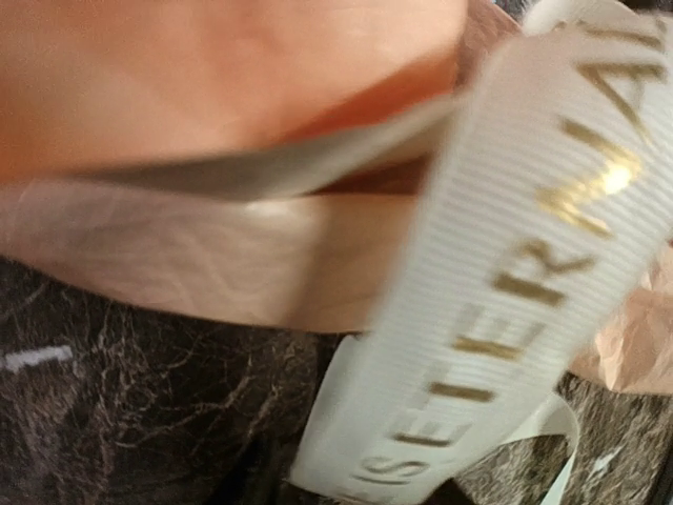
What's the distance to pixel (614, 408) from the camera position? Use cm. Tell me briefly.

14 cm or so.

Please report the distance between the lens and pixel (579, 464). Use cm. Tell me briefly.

Roughly 13 cm.

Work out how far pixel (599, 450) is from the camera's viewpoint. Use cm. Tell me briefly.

Roughly 13 cm from the viewpoint.

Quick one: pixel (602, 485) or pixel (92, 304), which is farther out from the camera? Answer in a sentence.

Pixel (602, 485) sits farther back.

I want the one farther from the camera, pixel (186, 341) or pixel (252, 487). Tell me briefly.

pixel (186, 341)

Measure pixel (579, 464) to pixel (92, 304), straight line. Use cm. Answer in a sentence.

That's roughly 22 cm.

